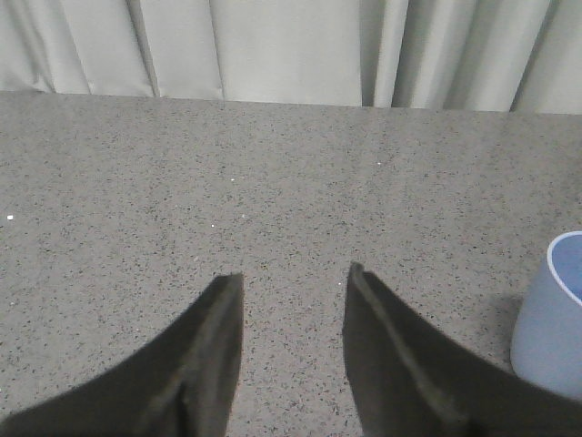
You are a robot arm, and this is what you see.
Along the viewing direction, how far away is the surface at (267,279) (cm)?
38.6 centimeters from the camera.
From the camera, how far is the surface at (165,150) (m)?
0.526 meters or so.
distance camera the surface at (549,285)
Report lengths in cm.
It's 27.1 centimeters away.
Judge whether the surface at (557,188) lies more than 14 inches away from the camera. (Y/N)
Y.
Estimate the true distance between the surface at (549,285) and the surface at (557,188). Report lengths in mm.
Close to 283 millimeters.
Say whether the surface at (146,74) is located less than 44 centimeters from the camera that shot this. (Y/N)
N.
